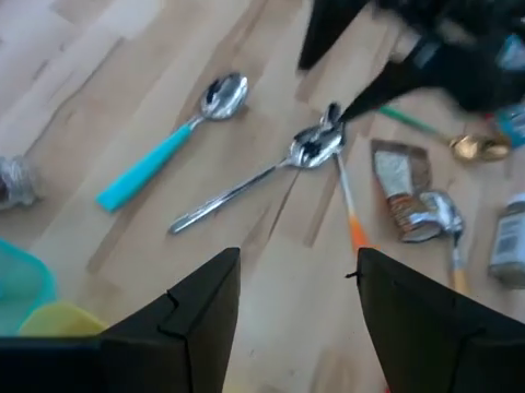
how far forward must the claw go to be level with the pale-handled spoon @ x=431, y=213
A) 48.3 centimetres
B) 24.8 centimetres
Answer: B
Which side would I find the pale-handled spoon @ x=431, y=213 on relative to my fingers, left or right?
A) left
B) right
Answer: B
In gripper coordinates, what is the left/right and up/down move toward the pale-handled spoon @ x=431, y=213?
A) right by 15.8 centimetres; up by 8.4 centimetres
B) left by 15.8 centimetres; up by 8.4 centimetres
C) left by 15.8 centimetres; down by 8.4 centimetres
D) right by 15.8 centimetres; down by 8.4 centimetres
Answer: D
